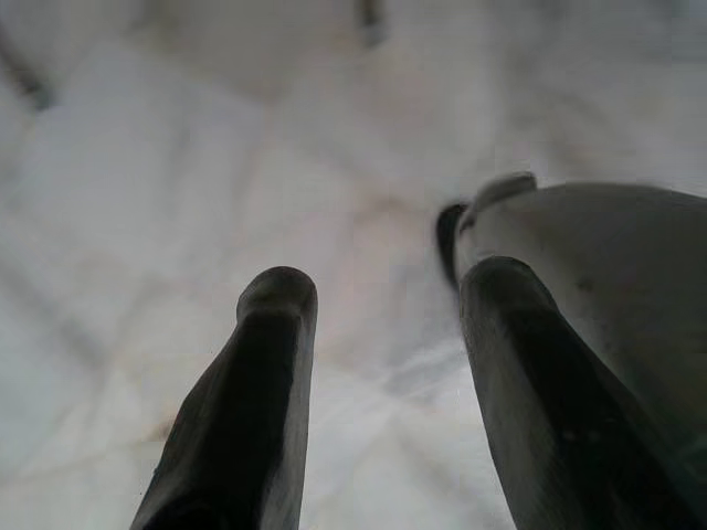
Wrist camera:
In this image, the depth of the spot at [220, 233] is roughly fifty-nine centimetres.
The distance between the lens and the spot at [368, 265] is fifty-eight centimetres.
Seen from the camera, the spot at [271, 335] lies at a depth of seven centimetres.
The spot at [246, 222] sits fifty-nine centimetres from the camera.
